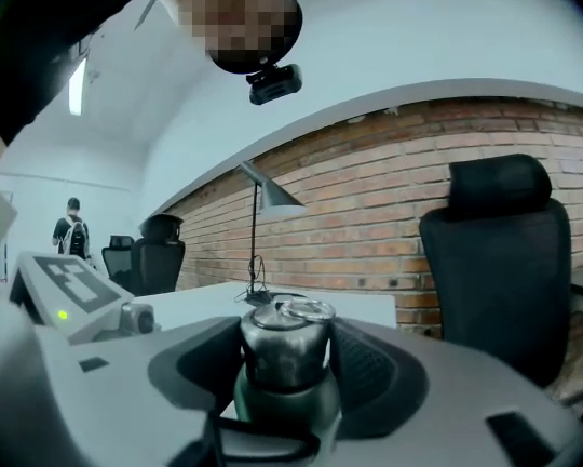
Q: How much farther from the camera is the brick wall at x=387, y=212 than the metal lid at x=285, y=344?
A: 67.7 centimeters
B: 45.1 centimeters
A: B: 45.1 centimeters
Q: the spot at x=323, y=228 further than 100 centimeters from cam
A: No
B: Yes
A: A: No
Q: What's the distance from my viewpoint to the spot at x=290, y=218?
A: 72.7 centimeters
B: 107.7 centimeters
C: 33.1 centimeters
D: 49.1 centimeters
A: A: 72.7 centimeters
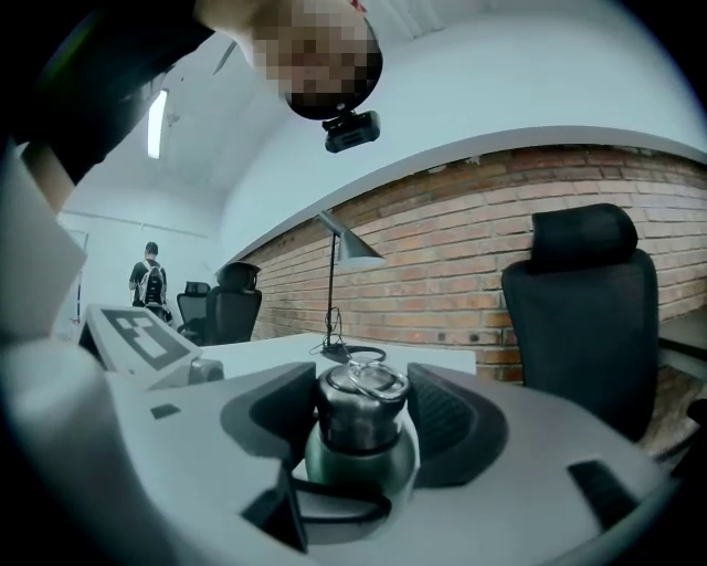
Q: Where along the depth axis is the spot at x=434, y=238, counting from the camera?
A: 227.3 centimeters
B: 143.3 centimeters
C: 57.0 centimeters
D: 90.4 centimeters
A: C: 57.0 centimeters
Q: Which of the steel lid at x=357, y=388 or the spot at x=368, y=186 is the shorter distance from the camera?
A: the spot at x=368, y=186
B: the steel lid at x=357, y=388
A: B: the steel lid at x=357, y=388
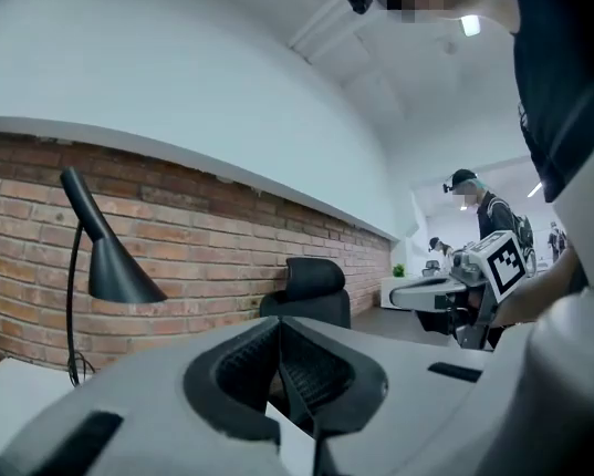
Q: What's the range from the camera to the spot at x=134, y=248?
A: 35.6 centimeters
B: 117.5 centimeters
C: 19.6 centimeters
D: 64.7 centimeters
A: A: 35.6 centimeters
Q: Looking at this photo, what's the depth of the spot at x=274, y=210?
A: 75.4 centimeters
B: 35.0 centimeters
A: A: 75.4 centimeters
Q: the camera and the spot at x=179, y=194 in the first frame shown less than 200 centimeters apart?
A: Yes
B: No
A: A: Yes
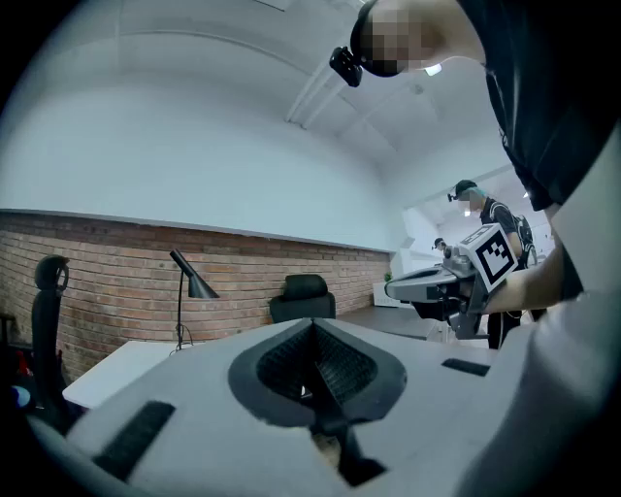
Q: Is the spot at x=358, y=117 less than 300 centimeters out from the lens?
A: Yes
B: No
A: A: Yes
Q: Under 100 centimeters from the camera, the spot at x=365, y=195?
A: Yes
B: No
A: B: No
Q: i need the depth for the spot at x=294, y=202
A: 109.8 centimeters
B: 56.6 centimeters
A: A: 109.8 centimeters
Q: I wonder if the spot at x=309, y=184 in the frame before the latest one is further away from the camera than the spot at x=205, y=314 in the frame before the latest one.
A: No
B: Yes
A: B: Yes
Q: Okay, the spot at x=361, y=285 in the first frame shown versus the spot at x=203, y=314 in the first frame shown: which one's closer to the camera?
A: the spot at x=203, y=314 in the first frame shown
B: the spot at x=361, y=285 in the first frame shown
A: A: the spot at x=203, y=314 in the first frame shown
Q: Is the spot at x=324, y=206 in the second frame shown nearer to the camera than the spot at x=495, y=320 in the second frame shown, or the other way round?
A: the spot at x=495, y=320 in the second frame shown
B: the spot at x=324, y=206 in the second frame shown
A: A: the spot at x=495, y=320 in the second frame shown
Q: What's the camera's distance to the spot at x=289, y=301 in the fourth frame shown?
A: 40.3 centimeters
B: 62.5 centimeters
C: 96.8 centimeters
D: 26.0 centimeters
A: C: 96.8 centimeters
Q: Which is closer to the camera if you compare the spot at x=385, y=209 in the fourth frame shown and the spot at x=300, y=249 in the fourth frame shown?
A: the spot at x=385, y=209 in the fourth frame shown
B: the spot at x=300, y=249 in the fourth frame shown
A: B: the spot at x=300, y=249 in the fourth frame shown
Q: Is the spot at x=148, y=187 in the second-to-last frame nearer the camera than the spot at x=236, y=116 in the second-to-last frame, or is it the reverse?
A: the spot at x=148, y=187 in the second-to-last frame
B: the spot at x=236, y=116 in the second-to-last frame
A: A: the spot at x=148, y=187 in the second-to-last frame
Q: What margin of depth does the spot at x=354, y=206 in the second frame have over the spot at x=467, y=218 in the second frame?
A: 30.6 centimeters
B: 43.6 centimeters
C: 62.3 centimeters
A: A: 30.6 centimeters
